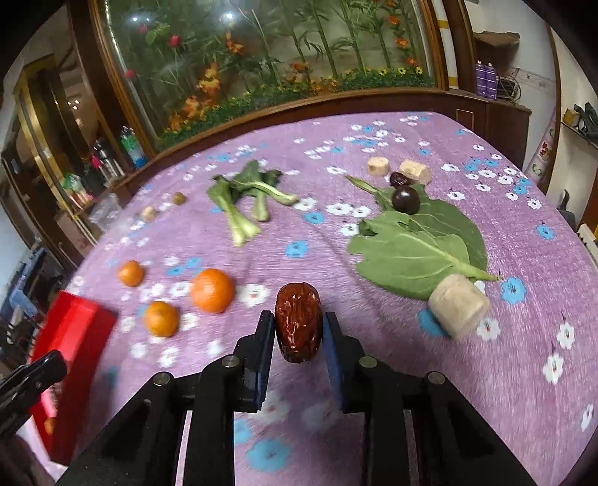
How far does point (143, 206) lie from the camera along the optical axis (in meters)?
0.448

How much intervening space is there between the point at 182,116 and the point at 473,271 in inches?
58.02

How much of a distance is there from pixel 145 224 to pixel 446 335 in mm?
472

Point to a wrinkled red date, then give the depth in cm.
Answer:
(298,321), 11.1 cm

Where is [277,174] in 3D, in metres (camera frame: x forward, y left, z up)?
(0.312, 0.025, 0.119)

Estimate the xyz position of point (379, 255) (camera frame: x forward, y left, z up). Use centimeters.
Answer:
(17.1, -6.5, 0.2)

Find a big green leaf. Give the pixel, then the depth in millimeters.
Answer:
(418,246), 155 millimeters

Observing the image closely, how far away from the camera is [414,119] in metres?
0.383

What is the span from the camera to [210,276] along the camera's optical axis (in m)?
0.170

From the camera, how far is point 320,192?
26.5 cm

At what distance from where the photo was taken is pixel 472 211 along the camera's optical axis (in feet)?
0.590

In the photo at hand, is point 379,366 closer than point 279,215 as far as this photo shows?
Yes

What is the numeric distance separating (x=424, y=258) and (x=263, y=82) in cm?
125.1

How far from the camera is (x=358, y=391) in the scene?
6.7 cm

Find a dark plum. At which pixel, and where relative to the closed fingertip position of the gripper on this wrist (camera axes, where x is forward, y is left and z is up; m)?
(406,199), offset (0.060, -0.101, 0.091)

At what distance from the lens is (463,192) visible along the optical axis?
7.96 inches

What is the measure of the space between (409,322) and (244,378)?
0.111m

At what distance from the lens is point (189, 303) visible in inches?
7.76

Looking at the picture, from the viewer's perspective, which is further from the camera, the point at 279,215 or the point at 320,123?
the point at 320,123

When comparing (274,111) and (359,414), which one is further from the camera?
(274,111)
